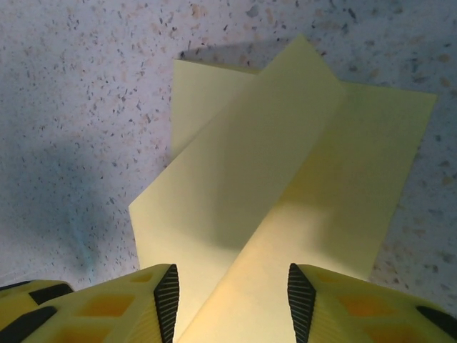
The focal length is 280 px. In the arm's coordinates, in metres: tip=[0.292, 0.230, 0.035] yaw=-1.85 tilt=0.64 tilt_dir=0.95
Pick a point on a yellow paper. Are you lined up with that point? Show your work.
Yellow paper: pixel (201, 211)
Spot straight below the gripper: (270, 245)
Gap right in the picture ≈ -0.021 m
Gap up in the picture ≈ 0.016 m
Picture right, in the arm's axes = (cos(yaw), sin(yaw)) = (cos(-1.85), sin(-1.85)) = (-0.276, -0.961)
Picture up, in the arm's axes = (-sin(yaw), cos(yaw)) = (0.961, -0.276)
Move = gap right × picture right + gap up × picture up = -0.021 × (-0.276, -0.961) + 0.016 × (0.961, -0.276) = (0.021, 0.016) m
New position = tip + move = (0.292, 0.230) + (0.021, 0.016) = (0.313, 0.246) m
Length of the move = √(0.021² + 0.016²) = 0.026 m
Lined up (within 0.02 m)? 0.026 ≥ 0.02, so no
